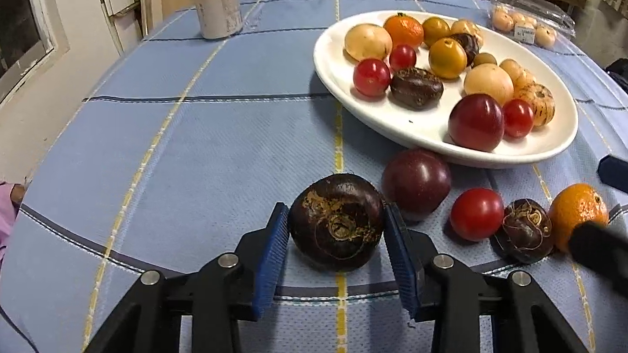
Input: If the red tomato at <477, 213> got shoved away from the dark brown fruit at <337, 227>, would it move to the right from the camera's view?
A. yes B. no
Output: A
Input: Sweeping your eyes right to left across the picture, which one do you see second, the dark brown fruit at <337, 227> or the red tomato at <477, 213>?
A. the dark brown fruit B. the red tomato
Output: A
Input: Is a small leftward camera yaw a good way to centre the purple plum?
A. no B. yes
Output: A
